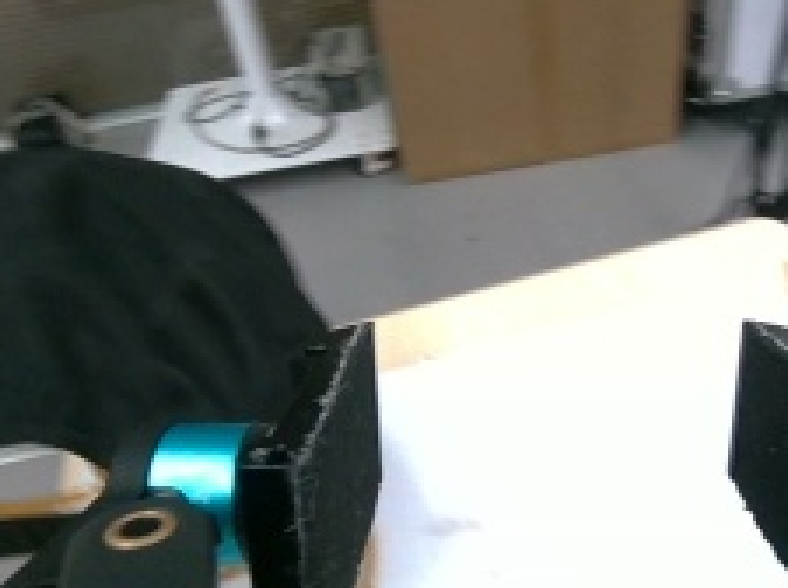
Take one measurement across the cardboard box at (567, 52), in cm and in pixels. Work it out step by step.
True size ≈ 77.8 cm
Edge pixels: (383, 52), (684, 52)
Size in pixels = 684 - 383 = 301 px
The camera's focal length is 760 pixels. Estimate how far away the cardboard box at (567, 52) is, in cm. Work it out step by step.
Depth = focal length * true size / size in pixels = 760 * 77.8 / 301 = 196.4 cm
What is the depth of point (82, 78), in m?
2.444
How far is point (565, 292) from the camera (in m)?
0.592
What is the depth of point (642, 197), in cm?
194.5
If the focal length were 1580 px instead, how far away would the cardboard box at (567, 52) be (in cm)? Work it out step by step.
Depth = focal length * true size / size in pixels = 1580 * 77.8 / 301 = 408.4 cm
